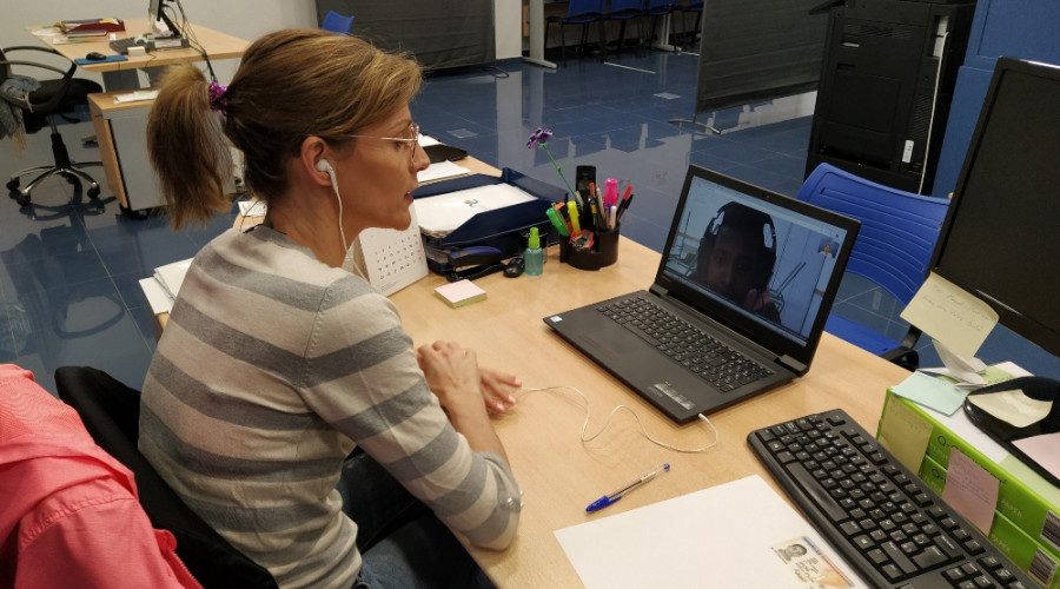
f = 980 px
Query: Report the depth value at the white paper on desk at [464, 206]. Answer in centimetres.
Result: 167.4 centimetres
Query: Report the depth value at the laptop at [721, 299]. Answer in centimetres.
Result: 133.8 centimetres
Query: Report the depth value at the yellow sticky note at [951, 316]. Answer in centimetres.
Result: 113.3 centimetres
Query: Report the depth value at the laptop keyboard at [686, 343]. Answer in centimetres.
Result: 130.1 centimetres
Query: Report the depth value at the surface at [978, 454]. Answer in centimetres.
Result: 99.5 centimetres
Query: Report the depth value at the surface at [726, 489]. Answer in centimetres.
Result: 106.6 centimetres
